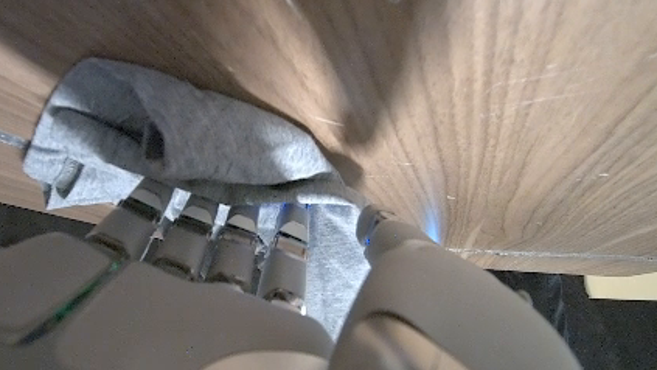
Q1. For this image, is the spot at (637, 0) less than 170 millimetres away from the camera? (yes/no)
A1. yes

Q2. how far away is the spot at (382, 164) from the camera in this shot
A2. roughly 200 millimetres

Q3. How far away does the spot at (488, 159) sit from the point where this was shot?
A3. roughly 196 millimetres

